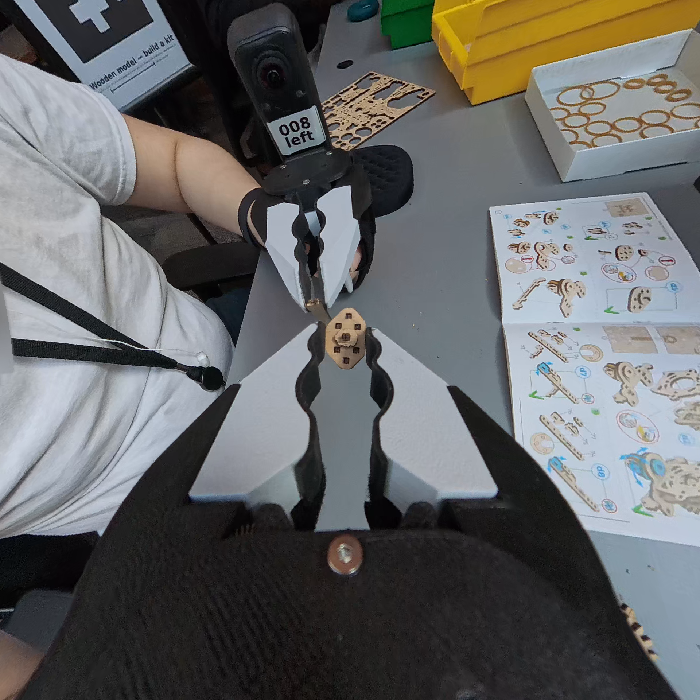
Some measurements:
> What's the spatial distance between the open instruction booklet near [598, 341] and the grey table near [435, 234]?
roughly 18.6 centimetres
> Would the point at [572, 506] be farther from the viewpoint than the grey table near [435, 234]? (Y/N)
N
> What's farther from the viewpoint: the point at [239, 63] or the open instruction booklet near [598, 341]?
the open instruction booklet near [598, 341]
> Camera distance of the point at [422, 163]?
roughly 39.3 centimetres
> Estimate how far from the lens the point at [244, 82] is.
roughly 19.2 centimetres
